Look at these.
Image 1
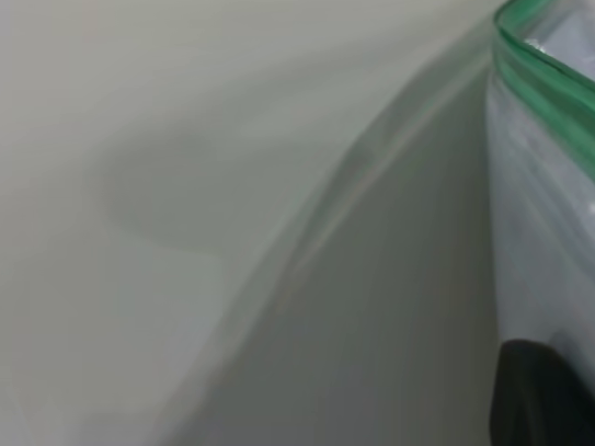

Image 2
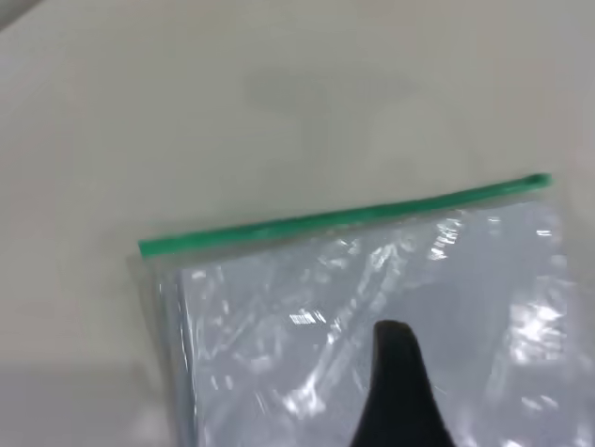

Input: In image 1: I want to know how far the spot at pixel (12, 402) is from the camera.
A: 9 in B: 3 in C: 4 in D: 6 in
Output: D
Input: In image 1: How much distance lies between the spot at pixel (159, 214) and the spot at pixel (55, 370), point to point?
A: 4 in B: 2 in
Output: B
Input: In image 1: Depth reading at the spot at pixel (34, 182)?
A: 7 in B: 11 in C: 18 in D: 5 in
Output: A
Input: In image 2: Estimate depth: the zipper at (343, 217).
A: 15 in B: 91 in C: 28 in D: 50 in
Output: A
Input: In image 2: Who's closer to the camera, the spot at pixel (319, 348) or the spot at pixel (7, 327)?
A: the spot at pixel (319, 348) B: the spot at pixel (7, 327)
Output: B
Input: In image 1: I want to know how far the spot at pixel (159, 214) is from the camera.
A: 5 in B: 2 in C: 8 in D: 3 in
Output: C
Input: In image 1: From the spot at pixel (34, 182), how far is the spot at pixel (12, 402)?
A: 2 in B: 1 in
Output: A
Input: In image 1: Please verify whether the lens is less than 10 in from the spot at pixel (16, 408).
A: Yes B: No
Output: A
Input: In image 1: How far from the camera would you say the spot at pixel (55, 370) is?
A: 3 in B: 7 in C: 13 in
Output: B
